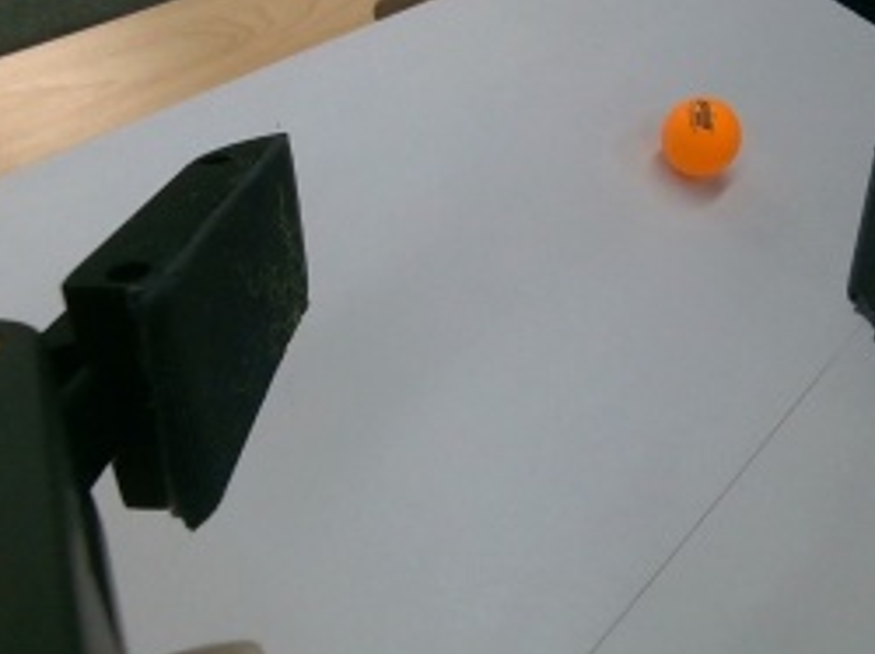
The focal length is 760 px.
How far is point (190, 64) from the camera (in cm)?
41.8
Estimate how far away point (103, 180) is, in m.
0.33
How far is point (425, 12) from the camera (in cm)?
45.1
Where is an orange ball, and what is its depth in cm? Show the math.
Location: (705, 131)
Endpoints: (663, 138), (740, 138)
Apparent span = 740 - 663 = 77 px
True span ≈ 3.8 cm
Depth = focal length × true span / apparent span = 760 × 3.8 / 77 = 37.5 cm
